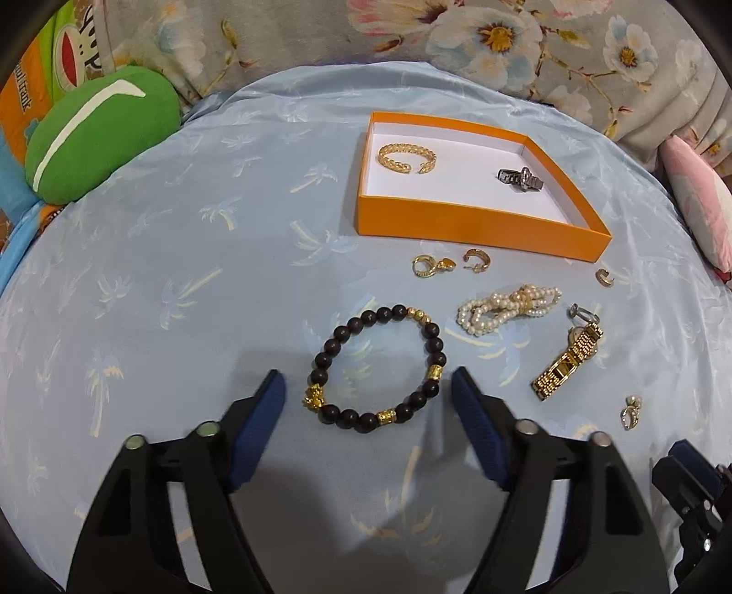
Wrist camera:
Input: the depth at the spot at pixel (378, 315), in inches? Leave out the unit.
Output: 5.6
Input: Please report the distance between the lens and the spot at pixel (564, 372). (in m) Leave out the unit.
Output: 0.120
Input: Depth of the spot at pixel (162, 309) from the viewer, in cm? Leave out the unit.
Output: 14.3
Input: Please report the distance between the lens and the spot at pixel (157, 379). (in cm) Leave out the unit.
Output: 11.5
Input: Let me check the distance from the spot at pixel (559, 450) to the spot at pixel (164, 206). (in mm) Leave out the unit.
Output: 331
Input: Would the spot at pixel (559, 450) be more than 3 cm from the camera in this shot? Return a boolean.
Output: true
